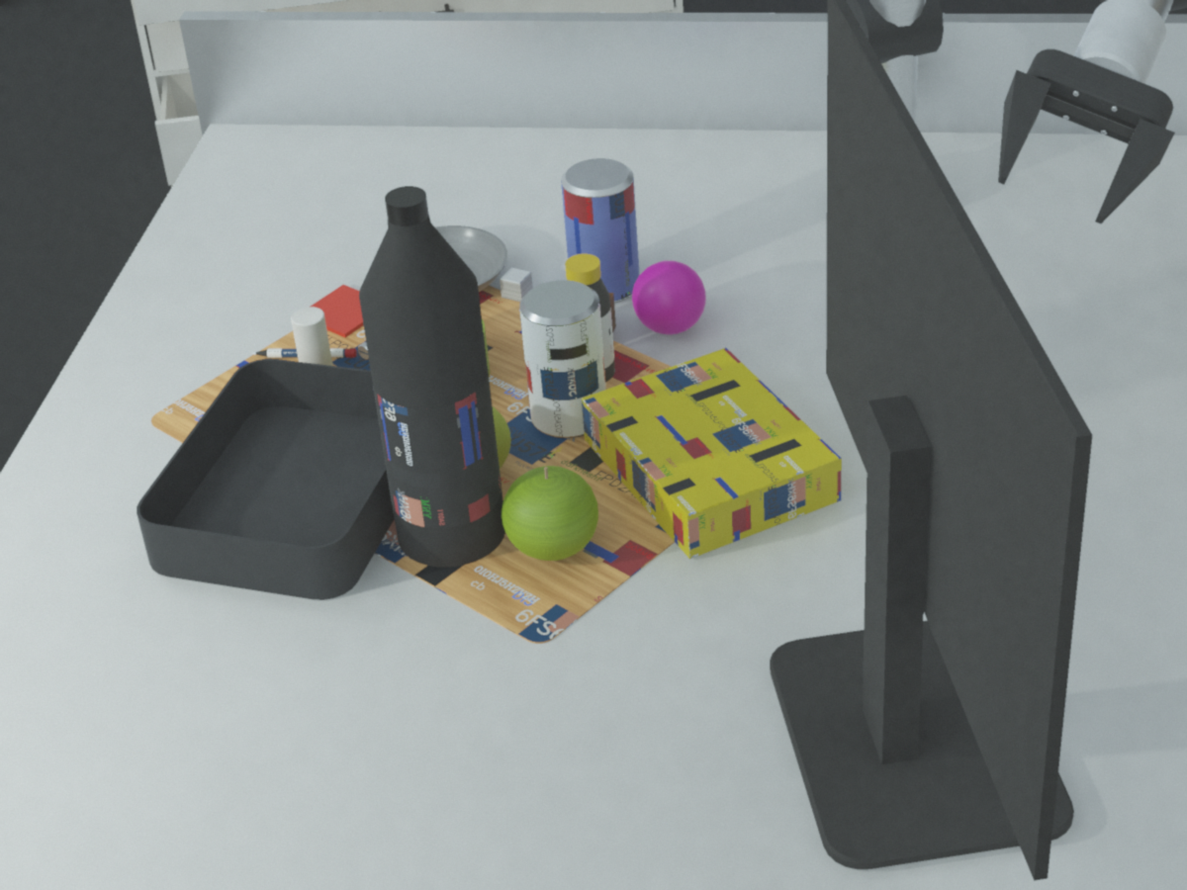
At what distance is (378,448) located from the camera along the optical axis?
5.735 ft

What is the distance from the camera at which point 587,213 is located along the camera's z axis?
72.80 inches

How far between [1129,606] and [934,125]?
742mm

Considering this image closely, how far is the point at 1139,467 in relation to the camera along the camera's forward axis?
166.8 centimetres

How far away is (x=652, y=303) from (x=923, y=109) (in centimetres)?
46.4

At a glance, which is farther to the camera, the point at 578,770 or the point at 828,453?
the point at 828,453

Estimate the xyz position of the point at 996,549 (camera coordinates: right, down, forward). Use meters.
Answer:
(0.223, 0.058, 1.137)

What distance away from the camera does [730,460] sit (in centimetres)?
163.5

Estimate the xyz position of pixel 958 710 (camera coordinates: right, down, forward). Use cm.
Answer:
(25.7, 18.7, 144.8)

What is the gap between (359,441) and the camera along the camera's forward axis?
5.767ft

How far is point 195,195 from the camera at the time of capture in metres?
2.125

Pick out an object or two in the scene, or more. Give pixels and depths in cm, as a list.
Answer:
- bottle (431, 390): 151.9 cm
- box (711, 452): 164.5 cm

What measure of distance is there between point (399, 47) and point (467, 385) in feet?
2.421

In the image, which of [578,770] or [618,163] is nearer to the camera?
[578,770]

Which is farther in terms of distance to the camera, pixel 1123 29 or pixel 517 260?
pixel 517 260

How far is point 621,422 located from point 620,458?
0.098 feet

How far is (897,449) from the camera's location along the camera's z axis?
1.251 metres

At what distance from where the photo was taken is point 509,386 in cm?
181.4
